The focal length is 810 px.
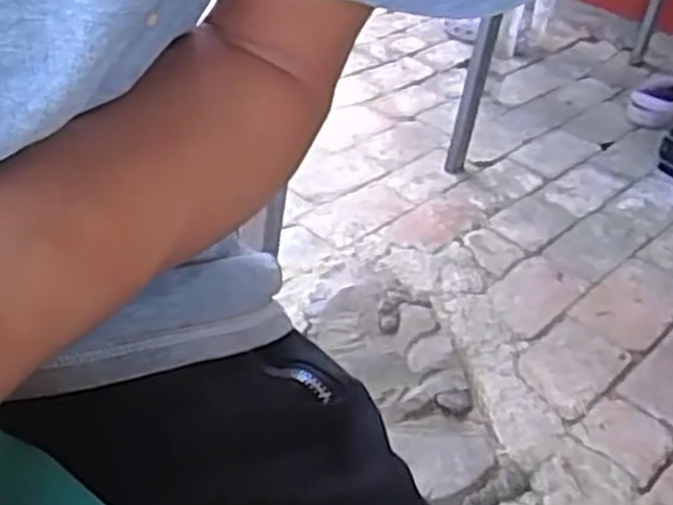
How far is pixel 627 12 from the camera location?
209.8cm

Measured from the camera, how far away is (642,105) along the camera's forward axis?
180.3 cm

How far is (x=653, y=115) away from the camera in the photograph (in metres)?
1.771

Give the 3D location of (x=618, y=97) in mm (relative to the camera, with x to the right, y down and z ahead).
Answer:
(631, -364, 1913)

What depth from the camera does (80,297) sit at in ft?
0.744

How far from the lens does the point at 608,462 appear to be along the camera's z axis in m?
1.050

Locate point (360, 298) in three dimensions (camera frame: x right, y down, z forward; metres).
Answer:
(0.028, 0.060, 1.184)

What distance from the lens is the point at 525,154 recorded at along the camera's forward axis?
169.5 centimetres

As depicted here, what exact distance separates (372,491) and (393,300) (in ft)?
2.786

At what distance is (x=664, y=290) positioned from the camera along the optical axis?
1344 millimetres

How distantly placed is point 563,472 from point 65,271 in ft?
2.975

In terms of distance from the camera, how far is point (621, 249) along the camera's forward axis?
4.676 feet

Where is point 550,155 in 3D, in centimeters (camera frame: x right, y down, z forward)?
(42.4, -20.6, 169.9)

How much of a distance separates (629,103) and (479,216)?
0.615 meters

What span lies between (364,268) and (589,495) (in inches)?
16.67

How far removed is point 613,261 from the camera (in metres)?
1.391
